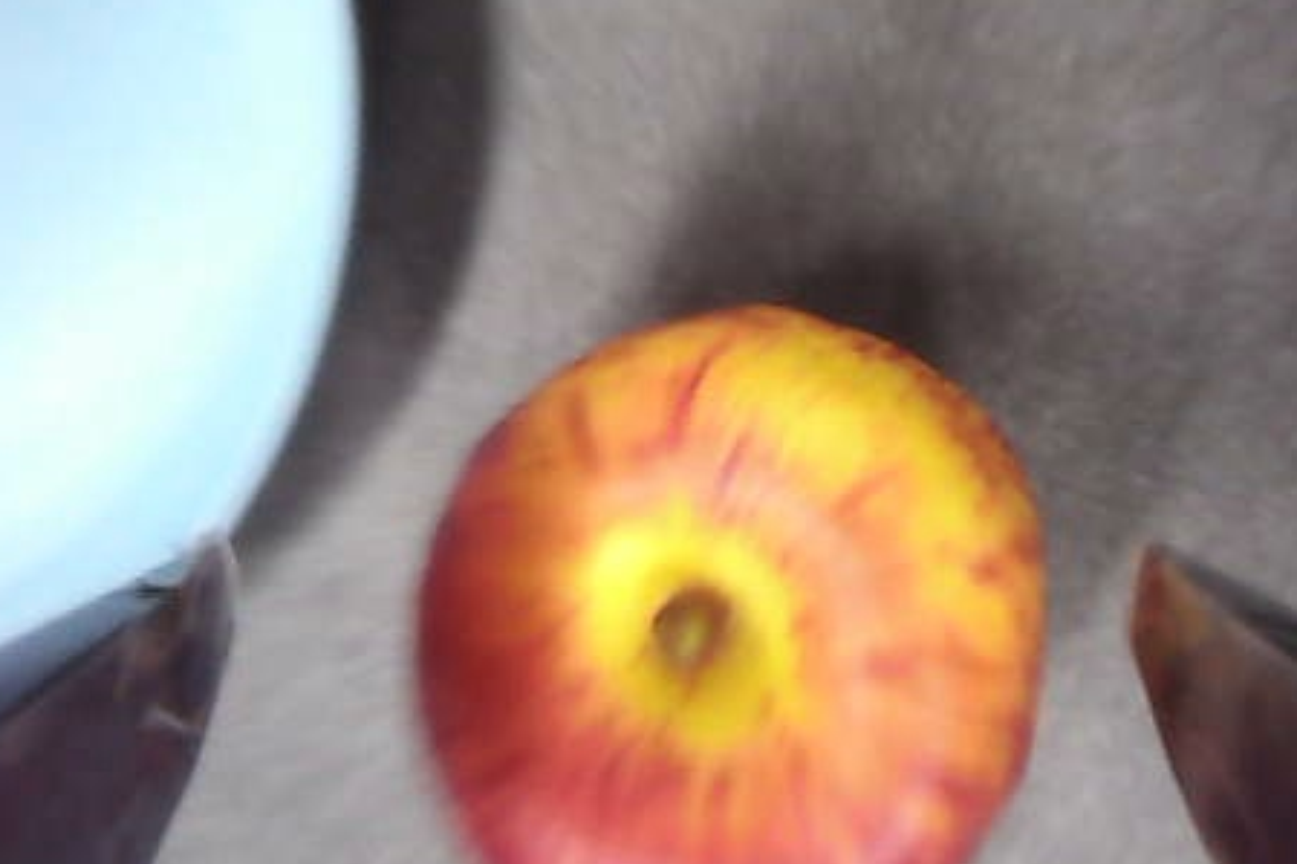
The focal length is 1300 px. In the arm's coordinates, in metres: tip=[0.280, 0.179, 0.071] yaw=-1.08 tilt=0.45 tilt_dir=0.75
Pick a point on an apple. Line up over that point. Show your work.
Apple: pixel (732, 631)
Where the gripper would land: (688, 579)
Error right in the image ≈ 0.005 m
Error up in the image ≈ -0.004 m
Image right, in the arm's axes = (cos(yaw), sin(yaw)) = (cos(-1.08), sin(-1.08)) = (0.471, -0.882)
Image up, in the arm's axes = (-sin(yaw), cos(yaw)) = (0.882, 0.471)
Move = error right · image right + error up · image up = 0.005 · (0.471, -0.882) + (-0.004) · (0.882, 0.471) = (-0.001, -0.006) m
New position = tip + move = (0.280, 0.179) + (-0.001, -0.006) = (0.279, 0.173) m
Length of the move = √((-0.001)² + (-0.006)²) = 0.006 m
Lined up already (within 0.02 m)? 0.006 < 0.02, so yes
